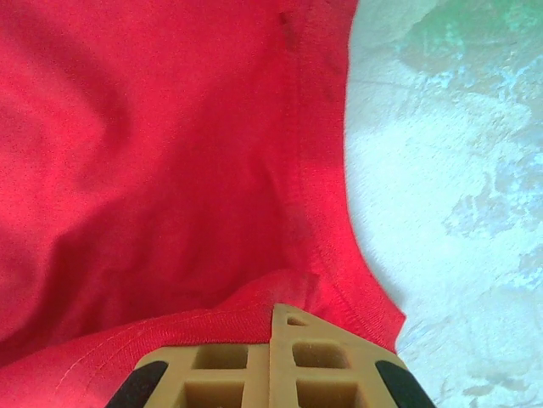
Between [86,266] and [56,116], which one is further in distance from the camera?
[86,266]

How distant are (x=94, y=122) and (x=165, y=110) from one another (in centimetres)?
2.7

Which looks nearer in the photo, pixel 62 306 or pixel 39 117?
pixel 39 117

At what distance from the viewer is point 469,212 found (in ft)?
0.531

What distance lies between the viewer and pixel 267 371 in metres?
0.061

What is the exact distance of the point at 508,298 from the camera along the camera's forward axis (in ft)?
0.598

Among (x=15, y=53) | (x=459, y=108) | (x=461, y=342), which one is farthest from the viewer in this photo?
(x=461, y=342)

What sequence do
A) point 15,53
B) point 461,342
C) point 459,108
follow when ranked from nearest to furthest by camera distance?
1. point 15,53
2. point 459,108
3. point 461,342

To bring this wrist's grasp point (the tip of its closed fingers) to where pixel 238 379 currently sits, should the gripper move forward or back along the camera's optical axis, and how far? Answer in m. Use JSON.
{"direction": "back", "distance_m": 0.035}

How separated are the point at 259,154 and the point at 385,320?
0.360 ft

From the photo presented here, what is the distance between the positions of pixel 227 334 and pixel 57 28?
4.69 inches

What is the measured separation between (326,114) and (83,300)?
0.441ft

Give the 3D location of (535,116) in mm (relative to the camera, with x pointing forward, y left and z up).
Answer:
(149, -120, 38)

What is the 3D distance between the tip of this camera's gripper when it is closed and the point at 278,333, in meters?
0.020

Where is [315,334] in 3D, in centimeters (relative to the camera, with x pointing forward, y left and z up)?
(7.4, -1.0, -3.0)

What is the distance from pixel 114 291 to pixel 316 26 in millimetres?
141

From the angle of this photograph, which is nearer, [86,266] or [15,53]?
[15,53]

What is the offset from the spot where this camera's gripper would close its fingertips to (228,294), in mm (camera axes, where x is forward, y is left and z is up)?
(63, 20, -9)

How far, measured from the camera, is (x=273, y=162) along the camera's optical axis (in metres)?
0.143

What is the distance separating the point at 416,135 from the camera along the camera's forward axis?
146 millimetres

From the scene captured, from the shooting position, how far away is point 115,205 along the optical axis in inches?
5.37

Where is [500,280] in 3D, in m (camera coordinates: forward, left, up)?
(0.177, -0.123, -0.042)

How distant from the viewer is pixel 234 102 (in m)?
0.132

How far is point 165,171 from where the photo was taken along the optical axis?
13.5 centimetres

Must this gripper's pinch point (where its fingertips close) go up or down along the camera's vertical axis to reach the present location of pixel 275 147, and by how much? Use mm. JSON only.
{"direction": "up", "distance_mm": 57}

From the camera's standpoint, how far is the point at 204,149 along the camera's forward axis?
13.6cm

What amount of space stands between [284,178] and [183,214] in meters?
0.046
